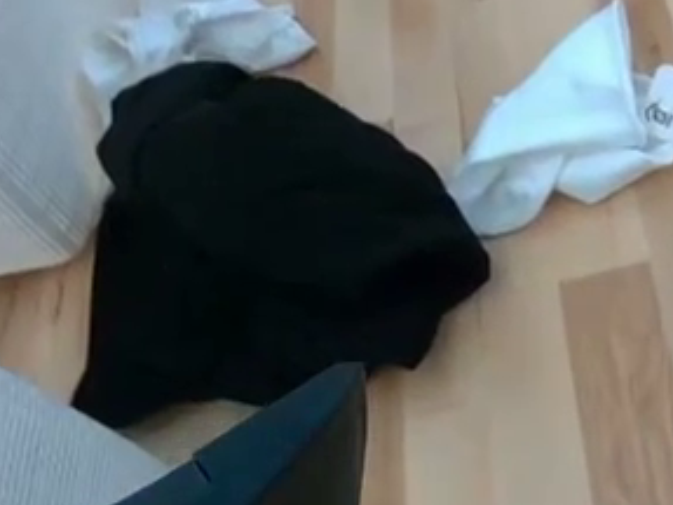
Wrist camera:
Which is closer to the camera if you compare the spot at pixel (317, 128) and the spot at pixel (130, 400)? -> The spot at pixel (317, 128)
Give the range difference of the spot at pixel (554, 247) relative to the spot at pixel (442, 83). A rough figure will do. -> About -10 centimeters
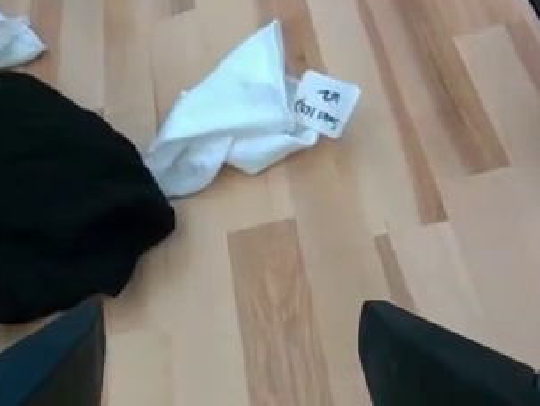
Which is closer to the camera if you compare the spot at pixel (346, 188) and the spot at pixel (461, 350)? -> The spot at pixel (461, 350)
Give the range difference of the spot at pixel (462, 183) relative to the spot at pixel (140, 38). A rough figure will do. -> About -13 centimeters
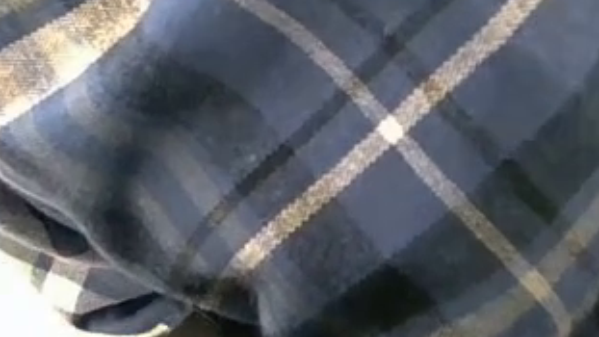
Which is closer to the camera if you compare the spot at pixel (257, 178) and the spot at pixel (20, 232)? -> The spot at pixel (257, 178)
